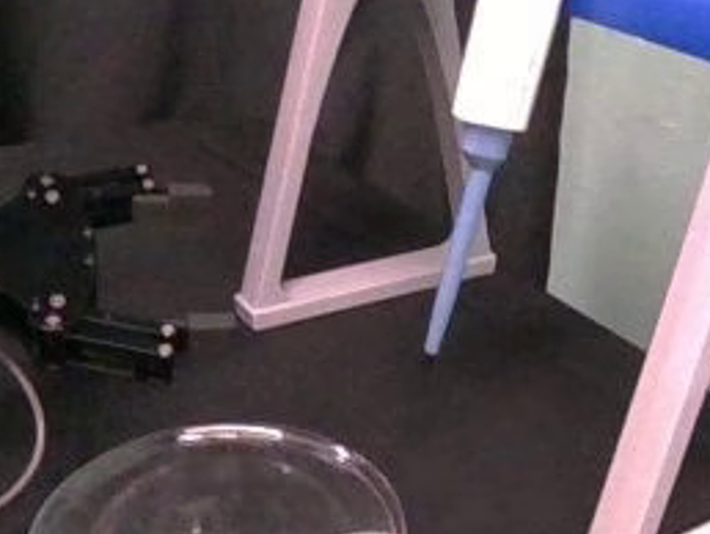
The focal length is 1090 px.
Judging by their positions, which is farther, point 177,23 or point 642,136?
point 642,136

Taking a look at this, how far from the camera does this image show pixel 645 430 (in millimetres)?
369

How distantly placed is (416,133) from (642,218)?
0.715 ft

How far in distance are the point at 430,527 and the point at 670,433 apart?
0.134 metres

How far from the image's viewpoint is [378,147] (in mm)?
981

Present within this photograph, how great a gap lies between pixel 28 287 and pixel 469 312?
28.6cm

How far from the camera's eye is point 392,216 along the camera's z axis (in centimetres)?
74.8

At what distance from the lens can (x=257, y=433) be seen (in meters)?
0.310

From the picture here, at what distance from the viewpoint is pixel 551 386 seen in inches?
21.93

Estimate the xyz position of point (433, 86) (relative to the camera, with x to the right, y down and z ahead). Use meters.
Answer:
(0.045, -0.101, 0.616)

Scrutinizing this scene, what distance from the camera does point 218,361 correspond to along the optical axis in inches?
22.64

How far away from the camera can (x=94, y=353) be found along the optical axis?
0.414 meters

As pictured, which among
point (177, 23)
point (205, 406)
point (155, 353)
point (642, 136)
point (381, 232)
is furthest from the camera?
point (642, 136)

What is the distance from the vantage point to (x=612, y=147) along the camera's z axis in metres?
0.985

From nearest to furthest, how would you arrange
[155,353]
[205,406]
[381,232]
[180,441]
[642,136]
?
1. [180,441]
2. [155,353]
3. [205,406]
4. [381,232]
5. [642,136]

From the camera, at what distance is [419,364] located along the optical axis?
576 millimetres

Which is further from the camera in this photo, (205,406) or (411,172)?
(411,172)

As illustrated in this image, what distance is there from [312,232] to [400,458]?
253 mm

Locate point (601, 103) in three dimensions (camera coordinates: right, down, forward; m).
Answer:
(0.225, -0.149, 0.987)

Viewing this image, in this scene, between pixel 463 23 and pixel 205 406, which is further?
pixel 463 23

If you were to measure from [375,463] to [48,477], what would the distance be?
0.146m

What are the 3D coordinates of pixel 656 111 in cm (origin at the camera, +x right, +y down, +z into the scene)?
(25.9, -13.3, 93.0)

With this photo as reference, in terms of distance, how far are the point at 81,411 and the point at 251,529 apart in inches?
8.83
